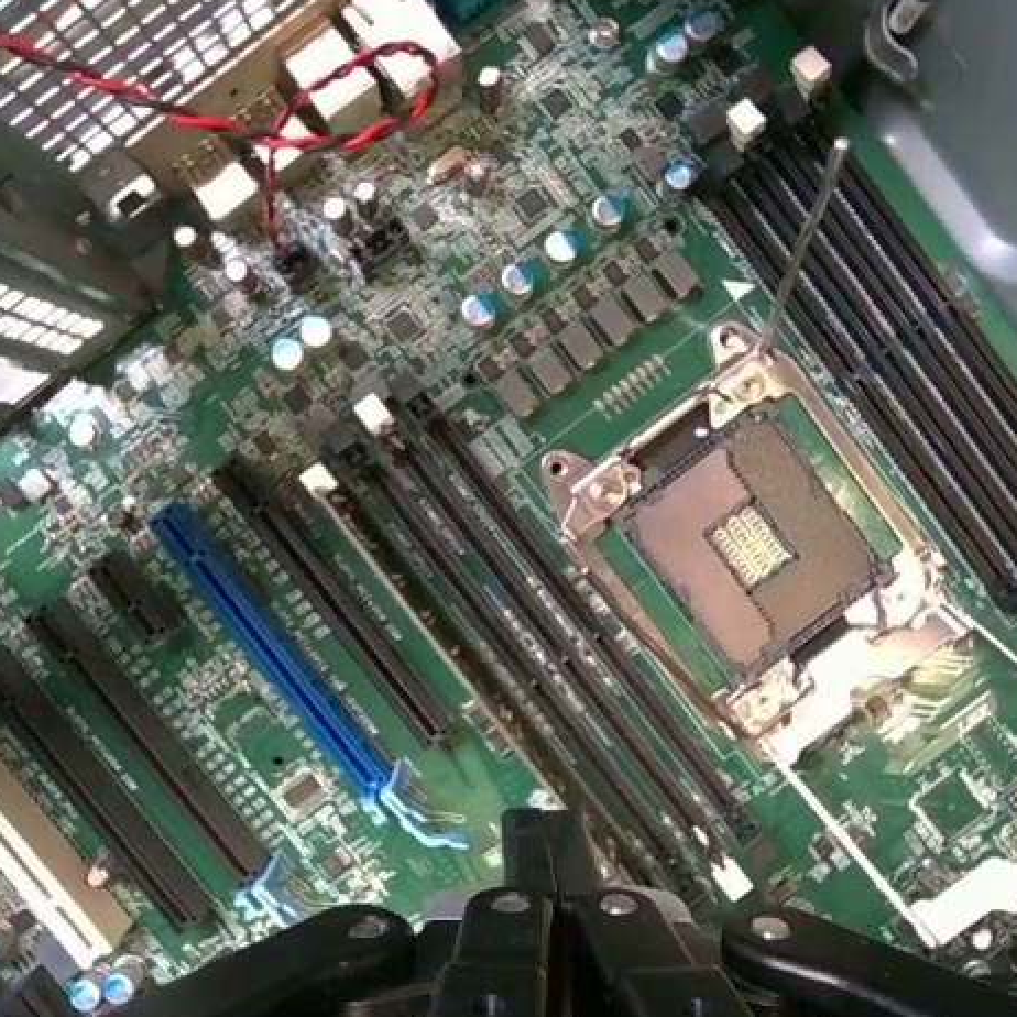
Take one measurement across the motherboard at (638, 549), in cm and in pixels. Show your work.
Actual size ≈ 30.5 cm
Edges: (70, 987), (979, 288)
Size in pixels = √((979 − 70)² + (987 − 288)²) = 1147 px
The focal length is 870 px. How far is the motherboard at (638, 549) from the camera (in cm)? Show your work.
Depth = focal length × actual size ÷ size in pixels = 870 × 30.5 ÷ 1147 = 23.1 cm
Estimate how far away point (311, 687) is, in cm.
21.9
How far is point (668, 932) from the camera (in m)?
0.101
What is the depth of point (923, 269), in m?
0.223
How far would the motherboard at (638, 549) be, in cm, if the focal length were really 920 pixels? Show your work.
Depth = focal length × actual size ÷ size in pixels = 920 × 30.5 ÷ 1147 = 24.5 cm
